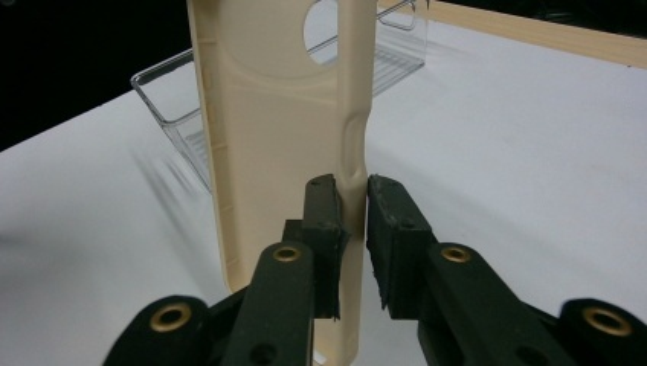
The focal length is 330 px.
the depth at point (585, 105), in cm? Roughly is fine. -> The camera is 26 cm from point (585, 105).
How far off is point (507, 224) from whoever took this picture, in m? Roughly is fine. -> The depth is 0.20 m.
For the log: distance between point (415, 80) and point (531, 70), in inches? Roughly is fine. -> ~4 in
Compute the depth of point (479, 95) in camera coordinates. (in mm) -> That's 292 mm.
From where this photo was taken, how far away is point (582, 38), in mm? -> 359 mm from the camera.
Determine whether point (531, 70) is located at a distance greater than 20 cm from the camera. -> yes
